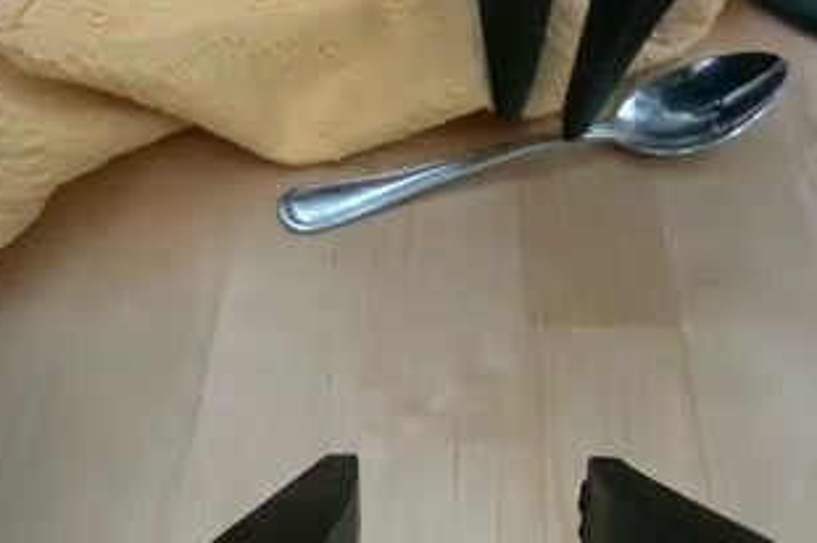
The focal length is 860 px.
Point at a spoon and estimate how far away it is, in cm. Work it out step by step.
Location: (691, 106)
Opposite edges: (289, 229), (784, 80)
Span in pixels = sqrt((784 - 289)^2 + (229 - 80)^2) = 517 px
True span: about 18.2 cm
Distance = focal length * true span / span in pixels = 860 * 18.2 / 517 = 30.3 cm
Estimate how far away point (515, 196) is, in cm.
28.7
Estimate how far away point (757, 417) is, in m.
0.233
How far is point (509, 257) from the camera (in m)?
0.271
